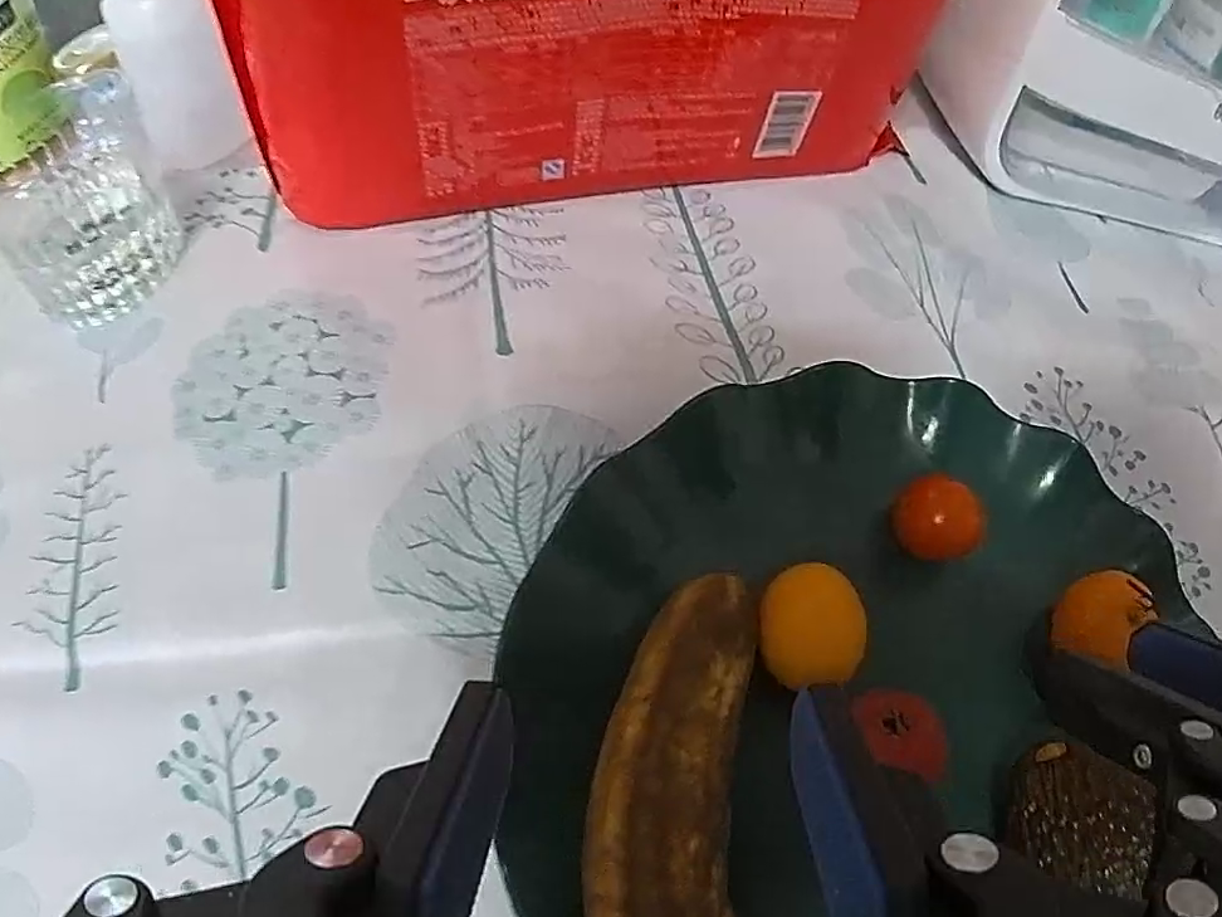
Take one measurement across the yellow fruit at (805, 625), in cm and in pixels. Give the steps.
Real size ≈ 3.0 cm
Edges: (759, 625), (866, 625)
Size in the image = 866 - 759 = 107 px
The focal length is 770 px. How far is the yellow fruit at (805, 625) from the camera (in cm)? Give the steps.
Depth = focal length * real size / size in the image = 770 * 3.0 / 107 = 21.6 cm
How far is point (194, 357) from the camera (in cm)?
26.1
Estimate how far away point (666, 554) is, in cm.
22.2
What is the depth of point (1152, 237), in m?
0.357
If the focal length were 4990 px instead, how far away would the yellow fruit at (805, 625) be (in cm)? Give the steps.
Depth = focal length * real size / size in the image = 4990 * 3.0 / 107 = 139.9 cm
